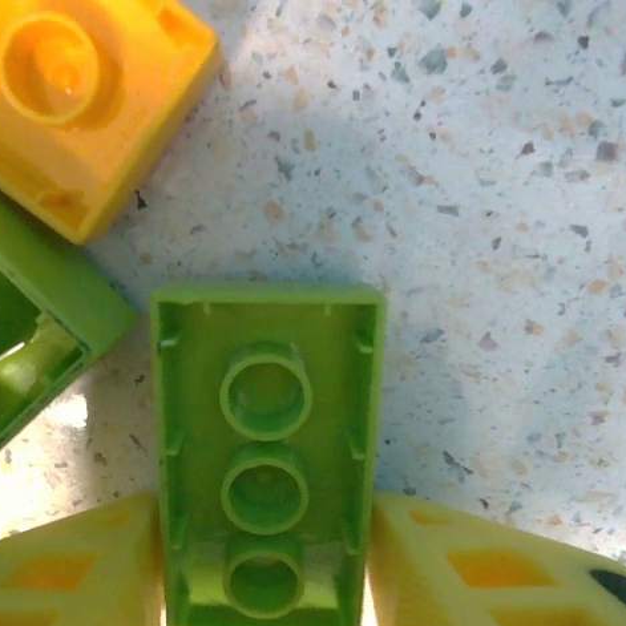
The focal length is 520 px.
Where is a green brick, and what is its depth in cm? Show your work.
Position in the image: (270, 366)
Edges: (161, 460), (374, 460)
Size in pixels = 374 - 161 = 213 px
Physical size ≈ 3.1 cm
Distance = focal length * physical size / size in pixels = 520 * 3.1 / 213 = 7.6 cm
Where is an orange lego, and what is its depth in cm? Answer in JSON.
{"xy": [60, 99], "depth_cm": 7.1}
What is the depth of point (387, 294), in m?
0.08
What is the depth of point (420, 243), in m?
0.08
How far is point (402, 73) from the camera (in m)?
0.07
